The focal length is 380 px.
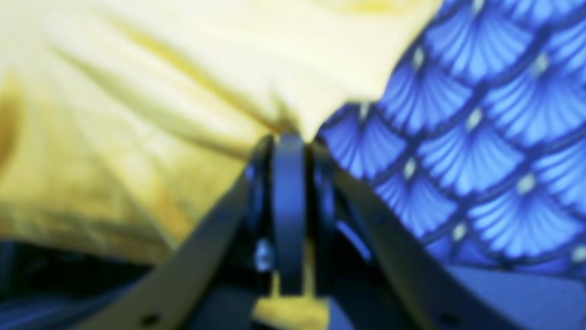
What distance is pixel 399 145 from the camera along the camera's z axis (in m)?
0.140

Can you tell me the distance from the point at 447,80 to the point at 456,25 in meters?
0.019

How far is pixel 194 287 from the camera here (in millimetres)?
65

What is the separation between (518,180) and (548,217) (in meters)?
0.015

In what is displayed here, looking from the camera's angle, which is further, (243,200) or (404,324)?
(243,200)

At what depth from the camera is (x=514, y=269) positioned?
0.423ft

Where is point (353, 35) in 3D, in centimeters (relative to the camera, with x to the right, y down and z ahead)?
(2.1, -4.4, 13.2)

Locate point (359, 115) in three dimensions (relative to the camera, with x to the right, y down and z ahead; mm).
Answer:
(25, -18, 145)

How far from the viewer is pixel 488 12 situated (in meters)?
0.133

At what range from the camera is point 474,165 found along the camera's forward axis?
0.131 meters

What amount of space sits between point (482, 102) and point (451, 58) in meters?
0.019

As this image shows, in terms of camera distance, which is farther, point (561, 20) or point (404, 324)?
point (561, 20)

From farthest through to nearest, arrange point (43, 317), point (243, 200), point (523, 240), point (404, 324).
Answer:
point (43, 317) > point (523, 240) > point (243, 200) > point (404, 324)

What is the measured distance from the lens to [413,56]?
13.8cm

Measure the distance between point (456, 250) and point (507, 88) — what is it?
5.9cm

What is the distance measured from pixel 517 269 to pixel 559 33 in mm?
81

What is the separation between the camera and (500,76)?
130mm

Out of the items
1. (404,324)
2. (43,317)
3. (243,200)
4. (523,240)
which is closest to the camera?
(404,324)

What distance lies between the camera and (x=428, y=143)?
0.137 meters

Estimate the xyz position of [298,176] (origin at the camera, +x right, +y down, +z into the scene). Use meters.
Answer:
(0.001, 0.003, 0.095)

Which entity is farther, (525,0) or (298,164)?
(525,0)

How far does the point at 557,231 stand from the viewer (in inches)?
4.82
